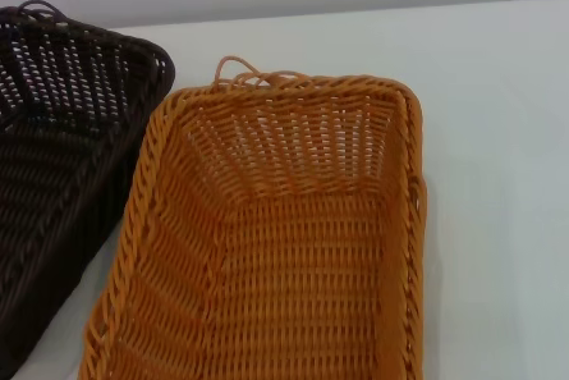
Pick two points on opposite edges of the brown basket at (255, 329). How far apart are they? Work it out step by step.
Real size: about 20.0 cm
Edge pixels: (114, 264), (421, 276)
Apparent size = sqrt((421 - 114)^2 + (276 - 264)^2) = 307 px
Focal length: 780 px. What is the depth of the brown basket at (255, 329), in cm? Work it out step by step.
Distance from the camera = focal length * real size / apparent size = 780 * 20.0 / 307 = 50.8 cm
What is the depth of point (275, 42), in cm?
75.3
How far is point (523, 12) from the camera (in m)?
0.76
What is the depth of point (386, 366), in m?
0.49
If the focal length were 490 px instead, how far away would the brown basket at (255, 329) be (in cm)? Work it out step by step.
Distance from the camera = focal length * real size / apparent size = 490 * 20.0 / 307 = 31.9 cm
